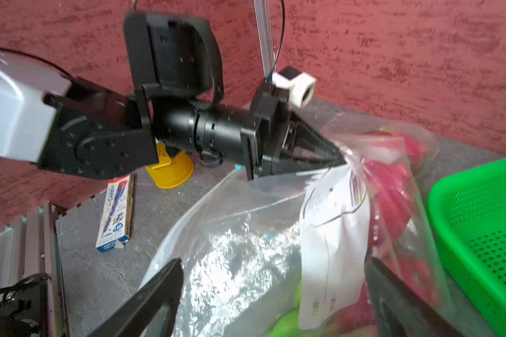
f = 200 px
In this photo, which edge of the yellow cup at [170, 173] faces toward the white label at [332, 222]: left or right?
right
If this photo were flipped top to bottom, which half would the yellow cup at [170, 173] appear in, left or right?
left
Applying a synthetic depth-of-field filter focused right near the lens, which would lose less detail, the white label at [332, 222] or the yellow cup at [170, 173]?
the white label
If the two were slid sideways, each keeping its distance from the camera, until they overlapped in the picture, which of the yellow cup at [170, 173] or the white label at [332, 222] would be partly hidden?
the yellow cup
